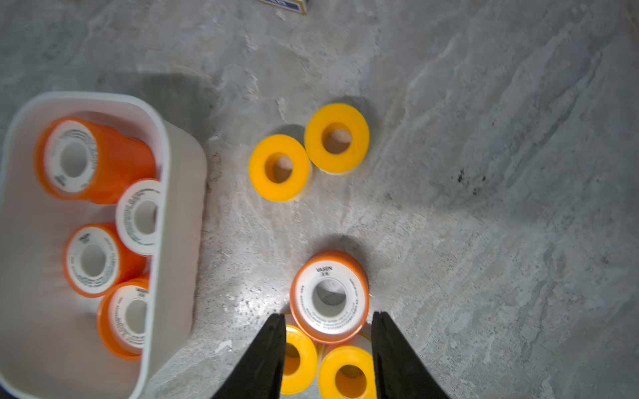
Out of the orange spool @ 90,161 and the white storage box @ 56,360, the TCP is closer to the orange spool.
